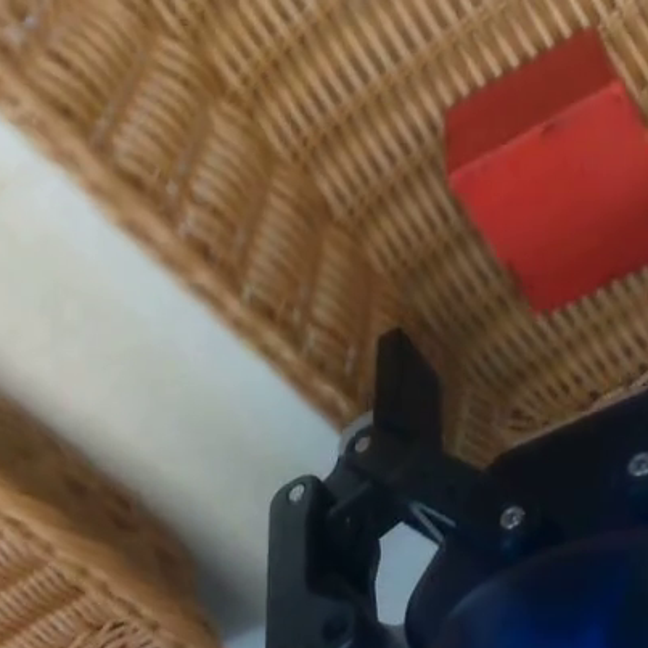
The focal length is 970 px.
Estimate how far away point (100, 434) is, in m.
0.385
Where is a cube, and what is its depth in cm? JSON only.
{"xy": [565, 169], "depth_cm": 25.2}
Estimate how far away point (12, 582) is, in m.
0.421
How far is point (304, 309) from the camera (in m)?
0.291
